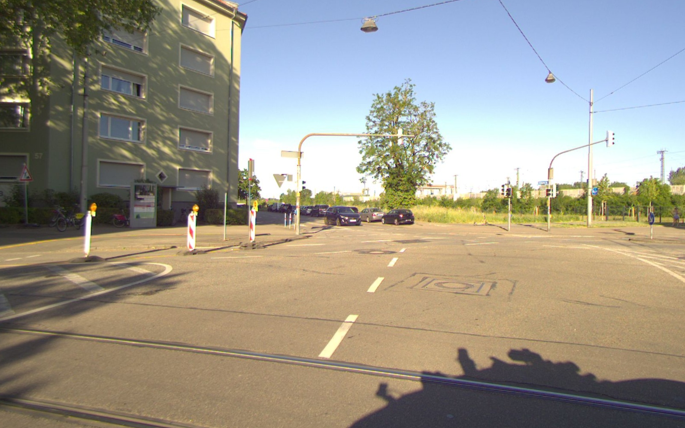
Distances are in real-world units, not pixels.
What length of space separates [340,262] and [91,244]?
8.58 m

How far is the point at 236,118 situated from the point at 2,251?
25.1 metres

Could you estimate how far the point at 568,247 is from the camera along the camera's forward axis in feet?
43.1

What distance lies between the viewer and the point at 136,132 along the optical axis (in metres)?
28.6

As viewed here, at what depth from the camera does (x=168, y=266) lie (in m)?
9.30

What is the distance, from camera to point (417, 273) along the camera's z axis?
28.6 feet

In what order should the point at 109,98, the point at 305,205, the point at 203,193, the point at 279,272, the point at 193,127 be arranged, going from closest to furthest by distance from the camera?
the point at 279,272 → the point at 109,98 → the point at 203,193 → the point at 193,127 → the point at 305,205

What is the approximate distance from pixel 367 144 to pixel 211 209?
2511 centimetres

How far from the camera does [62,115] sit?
2459 cm

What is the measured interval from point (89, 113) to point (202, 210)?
883cm

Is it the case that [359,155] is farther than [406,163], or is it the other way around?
[359,155]

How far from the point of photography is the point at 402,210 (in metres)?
38.0

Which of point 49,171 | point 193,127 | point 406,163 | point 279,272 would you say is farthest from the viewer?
point 406,163

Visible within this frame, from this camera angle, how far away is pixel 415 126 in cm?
4860

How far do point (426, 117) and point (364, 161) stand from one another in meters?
10.3

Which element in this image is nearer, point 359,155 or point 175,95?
point 175,95

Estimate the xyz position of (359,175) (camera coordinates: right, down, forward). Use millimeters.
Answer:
(2139, -4728, 54219)

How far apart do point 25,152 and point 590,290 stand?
28056mm

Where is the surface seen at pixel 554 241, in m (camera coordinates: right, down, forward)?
(7.60, 0.93, 15.04)

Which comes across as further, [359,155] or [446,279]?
[359,155]

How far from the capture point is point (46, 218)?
69.7ft

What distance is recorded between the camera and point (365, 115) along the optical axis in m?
51.0

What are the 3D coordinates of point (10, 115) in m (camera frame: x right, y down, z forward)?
(-21.26, -6.09, 27.22)
